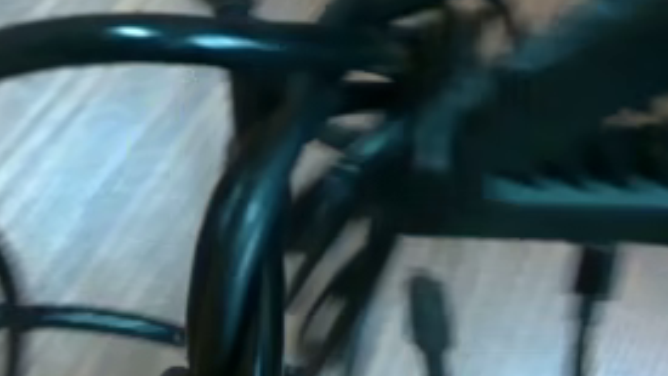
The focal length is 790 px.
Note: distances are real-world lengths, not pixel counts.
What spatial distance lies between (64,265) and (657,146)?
0.258m

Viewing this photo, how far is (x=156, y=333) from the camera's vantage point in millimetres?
311

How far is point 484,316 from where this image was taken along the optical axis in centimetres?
34.2

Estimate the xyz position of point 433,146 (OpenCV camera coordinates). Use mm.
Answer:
(11, -5, 95)

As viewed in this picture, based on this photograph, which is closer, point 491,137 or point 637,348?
point 491,137

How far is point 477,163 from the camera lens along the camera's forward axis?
9.6 centimetres

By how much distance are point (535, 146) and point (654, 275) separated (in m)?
0.294

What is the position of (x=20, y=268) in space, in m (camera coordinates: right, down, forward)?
(-0.124, 0.032, 0.302)

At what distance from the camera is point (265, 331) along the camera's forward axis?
0.267 feet

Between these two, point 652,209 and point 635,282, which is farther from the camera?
point 635,282

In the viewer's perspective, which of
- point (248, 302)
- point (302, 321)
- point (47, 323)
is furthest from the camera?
point (302, 321)

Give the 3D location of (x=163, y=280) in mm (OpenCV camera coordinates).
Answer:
(-69, 37, 314)

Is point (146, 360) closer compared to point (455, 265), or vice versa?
point (146, 360)

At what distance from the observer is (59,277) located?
1.001ft

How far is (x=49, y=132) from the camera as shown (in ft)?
1.020

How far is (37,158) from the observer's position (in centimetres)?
30.8

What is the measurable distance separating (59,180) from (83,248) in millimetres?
29

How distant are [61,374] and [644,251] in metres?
0.251

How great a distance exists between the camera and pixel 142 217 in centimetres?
31.5

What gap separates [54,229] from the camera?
12.08 inches

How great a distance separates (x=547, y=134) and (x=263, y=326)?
0.038 meters

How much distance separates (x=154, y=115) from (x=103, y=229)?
51mm

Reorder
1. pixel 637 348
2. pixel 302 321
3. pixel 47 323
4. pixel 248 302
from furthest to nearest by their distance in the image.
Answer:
pixel 637 348 > pixel 302 321 > pixel 47 323 > pixel 248 302
